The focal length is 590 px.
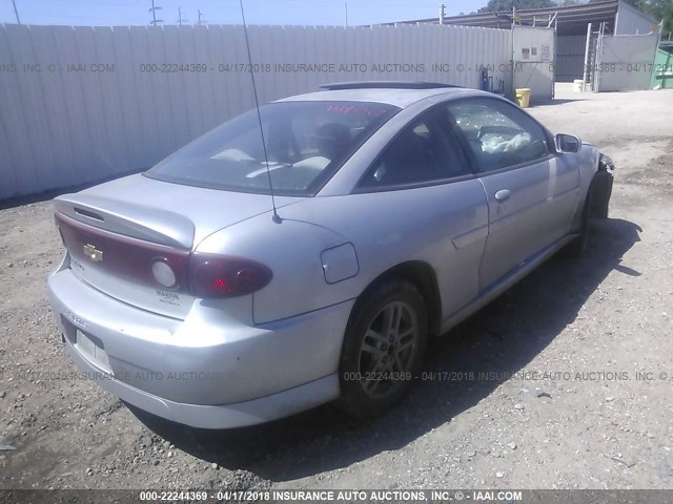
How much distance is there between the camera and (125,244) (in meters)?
2.58

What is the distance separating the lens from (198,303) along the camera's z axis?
2.40 meters

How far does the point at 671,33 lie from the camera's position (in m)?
51.0

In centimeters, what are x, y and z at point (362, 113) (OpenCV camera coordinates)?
(15, -79, 335)

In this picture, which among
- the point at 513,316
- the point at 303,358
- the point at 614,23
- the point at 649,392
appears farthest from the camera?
the point at 614,23

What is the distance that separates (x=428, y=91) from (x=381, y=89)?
1.02 feet

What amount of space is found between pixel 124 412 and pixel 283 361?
1.26 m

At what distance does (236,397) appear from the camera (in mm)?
2455

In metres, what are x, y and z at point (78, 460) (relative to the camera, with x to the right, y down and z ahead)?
(-1.26, 1.01, 2.85)

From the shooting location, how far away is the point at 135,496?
262cm

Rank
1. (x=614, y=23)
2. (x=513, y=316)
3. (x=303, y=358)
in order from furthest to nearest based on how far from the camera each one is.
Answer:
(x=614, y=23)
(x=513, y=316)
(x=303, y=358)

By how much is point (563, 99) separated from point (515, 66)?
327 centimetres

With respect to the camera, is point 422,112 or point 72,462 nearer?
point 72,462

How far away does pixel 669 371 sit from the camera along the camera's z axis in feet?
11.2

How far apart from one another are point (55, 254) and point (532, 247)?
14.9ft

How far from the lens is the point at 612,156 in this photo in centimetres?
991

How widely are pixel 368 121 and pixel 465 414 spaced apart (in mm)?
1672

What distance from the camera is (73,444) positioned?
9.75 ft

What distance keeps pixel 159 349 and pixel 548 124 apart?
14118 mm

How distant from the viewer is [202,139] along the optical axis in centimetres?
376

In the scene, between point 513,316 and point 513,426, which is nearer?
point 513,426

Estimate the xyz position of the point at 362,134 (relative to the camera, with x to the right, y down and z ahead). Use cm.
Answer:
(14, -63, 314)

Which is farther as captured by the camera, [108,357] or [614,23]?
[614,23]
